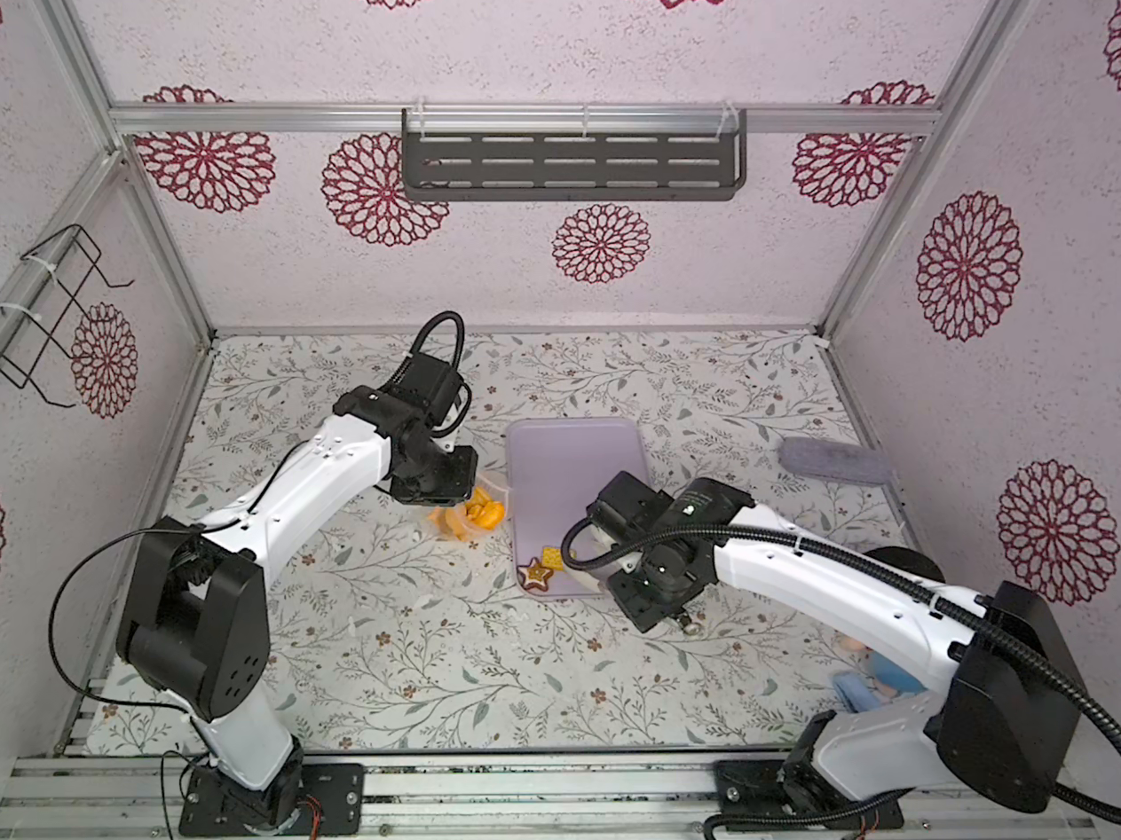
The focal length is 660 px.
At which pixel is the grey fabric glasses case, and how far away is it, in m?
(824, 459), 1.020 m
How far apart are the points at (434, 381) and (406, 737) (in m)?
0.446
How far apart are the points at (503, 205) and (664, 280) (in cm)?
33.8
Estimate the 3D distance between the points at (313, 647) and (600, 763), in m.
0.388
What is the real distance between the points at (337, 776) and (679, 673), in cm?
43.8
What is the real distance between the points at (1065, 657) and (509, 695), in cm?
56.9
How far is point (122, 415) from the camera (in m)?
1.015
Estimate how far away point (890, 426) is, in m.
1.121
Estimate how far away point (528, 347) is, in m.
1.226
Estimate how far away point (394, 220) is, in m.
1.104
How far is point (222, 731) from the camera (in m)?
0.536
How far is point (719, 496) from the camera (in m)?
0.586
